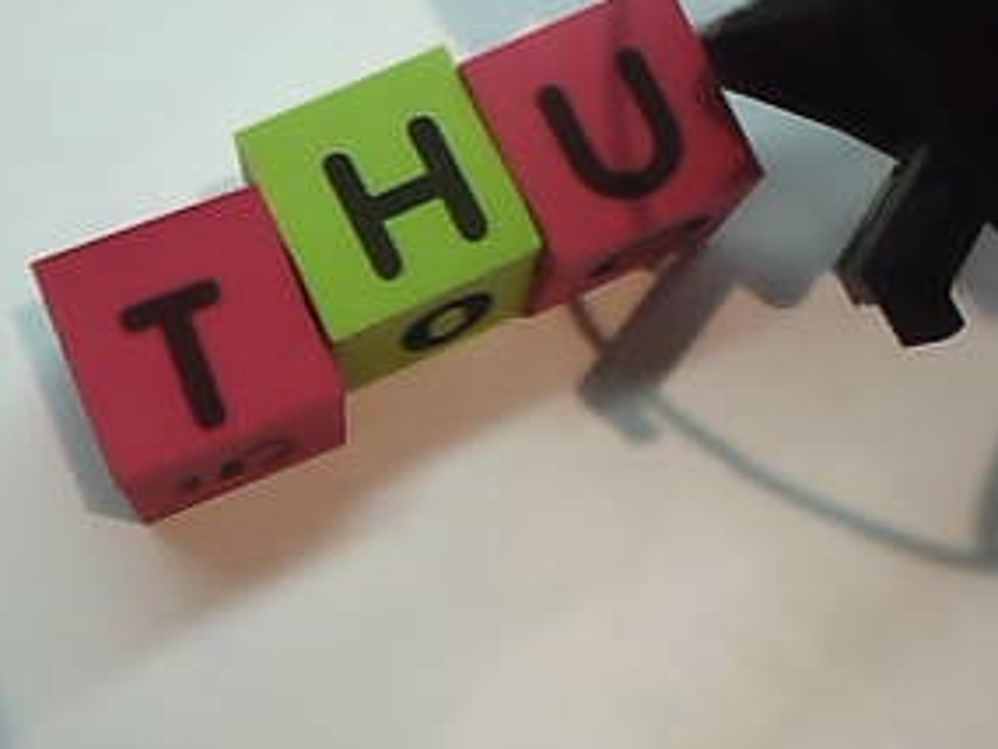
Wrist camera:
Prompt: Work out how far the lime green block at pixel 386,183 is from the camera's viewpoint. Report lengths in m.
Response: 0.338 m

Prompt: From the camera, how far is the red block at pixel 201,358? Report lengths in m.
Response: 0.325 m

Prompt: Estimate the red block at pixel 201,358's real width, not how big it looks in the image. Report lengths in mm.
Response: 49 mm

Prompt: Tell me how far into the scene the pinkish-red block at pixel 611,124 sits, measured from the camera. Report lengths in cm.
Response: 34.3 cm

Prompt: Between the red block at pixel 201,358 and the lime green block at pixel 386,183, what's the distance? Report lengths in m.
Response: 0.054 m

